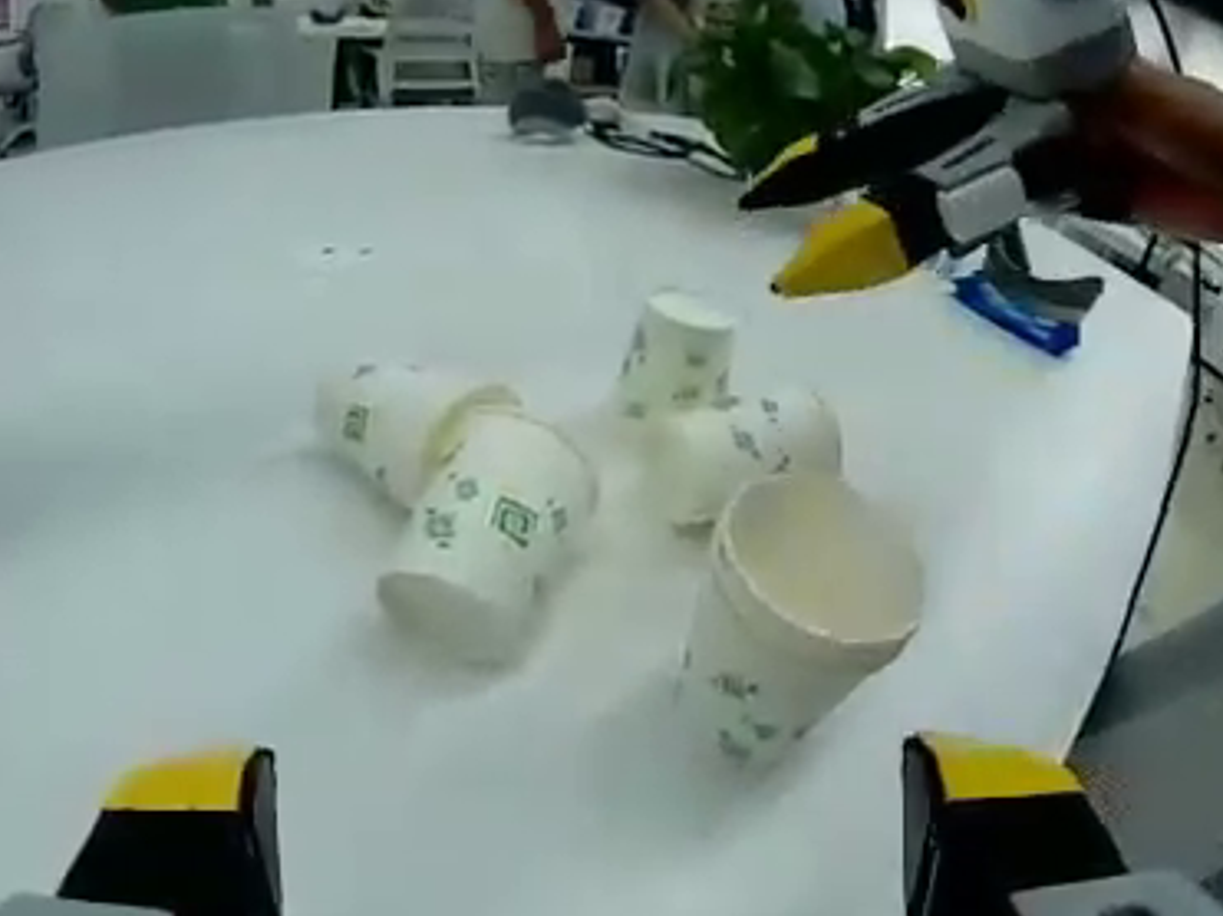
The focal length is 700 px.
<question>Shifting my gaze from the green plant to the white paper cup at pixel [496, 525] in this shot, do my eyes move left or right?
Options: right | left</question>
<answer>left</answer>
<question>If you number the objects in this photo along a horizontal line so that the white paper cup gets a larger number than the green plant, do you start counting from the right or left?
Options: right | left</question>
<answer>right</answer>
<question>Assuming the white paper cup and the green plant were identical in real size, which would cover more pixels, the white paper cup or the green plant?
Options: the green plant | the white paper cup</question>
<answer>the white paper cup</answer>
